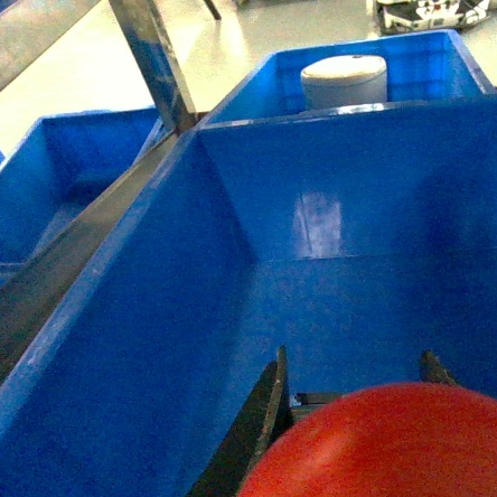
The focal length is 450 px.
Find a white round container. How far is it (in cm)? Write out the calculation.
Position in the image: (344, 82)
Opposite edges: (301, 85), (386, 76)
Size in pixels = sqrt((386 - 301)**2 + (85 - 76)**2) = 85 px
Real size ~ 14.0 cm
Depth = focal length * real size / size in pixels = 450 * 14.0 / 85 = 74.1 cm
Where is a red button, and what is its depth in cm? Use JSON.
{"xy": [427, 465], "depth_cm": 6.0}
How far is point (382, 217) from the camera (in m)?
0.492
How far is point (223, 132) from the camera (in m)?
0.451
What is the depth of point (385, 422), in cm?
6.5
